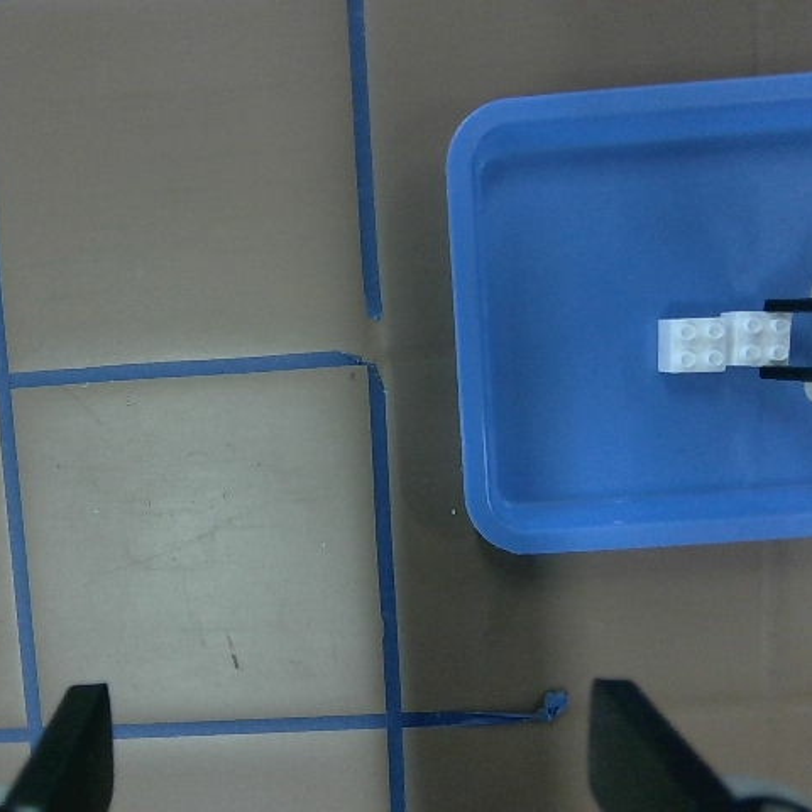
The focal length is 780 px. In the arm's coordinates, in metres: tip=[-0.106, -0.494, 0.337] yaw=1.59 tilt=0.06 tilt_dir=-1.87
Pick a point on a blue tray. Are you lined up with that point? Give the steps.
Blue tray: pixel (467, 339)
Spot straight below the gripper: (342, 450)
Error right in the picture ≈ 0.073 m
Error up in the picture ≈ 0.071 m
Picture right, in the arm's axes = (cos(yaw), sin(yaw)) = (cos(1.59), sin(1.59)) = (-0.019, 1.000)
Picture up, in the arm's axes = (-sin(yaw), cos(yaw)) = (-1.000, -0.019)
Move = error right × picture right + error up × picture up = 0.073 × (-0.019, 1.000) + 0.071 × (-1.000, -0.019) = (-0.072, 0.072) m
Target = tip + move = (-0.106, -0.494) + (-0.072, 0.072) = (-0.178, -0.422) m
Length of the move = √((-0.072)² + 0.072²) = 0.102 m
Lined up (within 0.02 m)? 0.102 ≥ 0.02, so no
